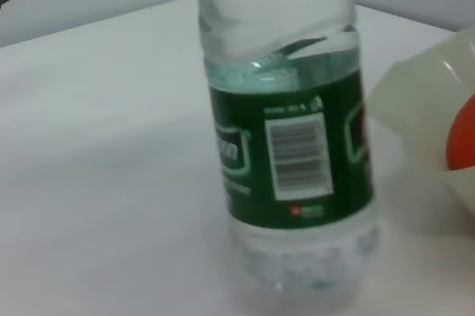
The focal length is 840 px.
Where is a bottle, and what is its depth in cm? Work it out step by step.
Position in the image: (277, 11)
Endpoints: (207, 75), (359, 56)
Size in pixels = sqrt((359 - 207)^2 + (75 - 56)^2) = 153 px
Actual size: about 6.0 cm
Distance = focal length * actual size / size in pixels = 840 * 6.0 / 153 = 32.9 cm
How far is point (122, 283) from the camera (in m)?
0.404
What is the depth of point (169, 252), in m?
0.424
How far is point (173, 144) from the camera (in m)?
0.548
